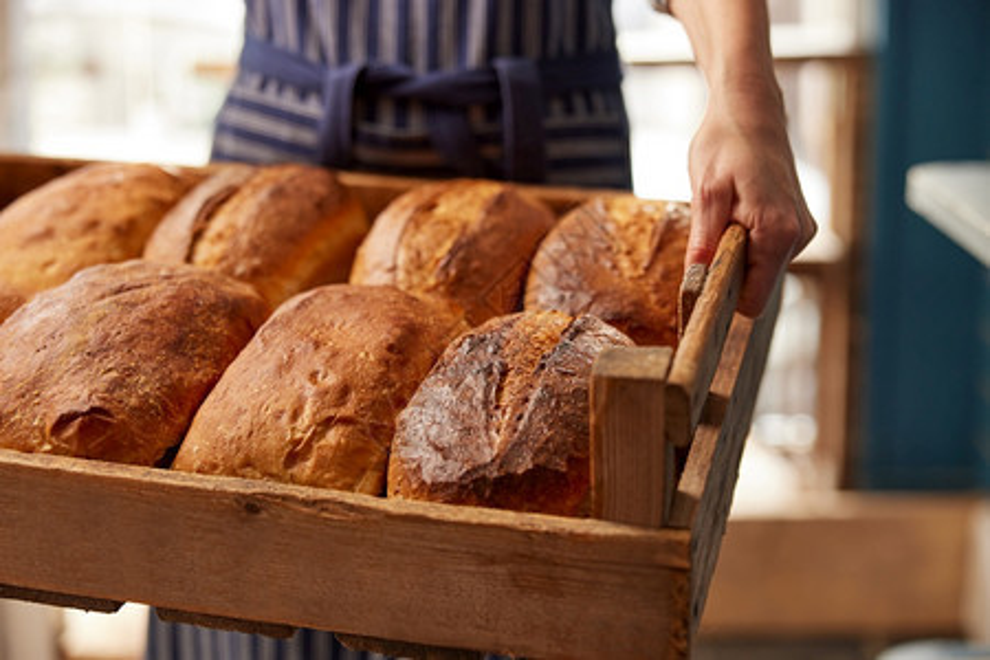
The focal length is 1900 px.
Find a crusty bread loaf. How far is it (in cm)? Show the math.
Position in the image: (320, 390)
Endpoints: (181, 469), (445, 306)
Size in pixels = sqrt((445 - 181)^2 + (469 - 306)^2) = 310 px
Physical size: about 20.1 cm
Depth = focal length * physical size / size in pixels = 1900 * 20.1 / 310 = 123.2 cm
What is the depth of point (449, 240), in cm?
144.6
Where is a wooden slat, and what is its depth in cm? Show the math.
Position in the image: (722, 449)
Endpoints: (687, 634), (779, 287)
Size in pixels = sqrt((779 - 687)^2 + (634 - 287)^2) = 359 px
Physical size: about 22.7 cm
Depth = focal length * physical size / size in pixels = 1900 * 22.7 / 359 = 120.1 cm
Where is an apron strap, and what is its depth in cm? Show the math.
Position in the image: (438, 102)
Endpoints: (240, 67), (614, 84)
Size in pixels = sqrt((614 - 240)^2 + (84 - 67)^2) = 374 px
Physical size: about 32.4 cm
Depth = focal length * physical size / size in pixels = 1900 * 32.4 / 374 = 164.6 cm
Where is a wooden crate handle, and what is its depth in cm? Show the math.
Position in the image: (705, 335)
Endpoints: (672, 443), (735, 225)
Size in pixels = sqrt((735 - 672)^2 + (443 - 225)^2) = 227 px
Physical size: about 13.4 cm
Depth = focal length * physical size / size in pixels = 1900 * 13.4 / 227 = 112.2 cm
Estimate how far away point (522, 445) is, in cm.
114.9
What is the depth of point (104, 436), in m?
1.21
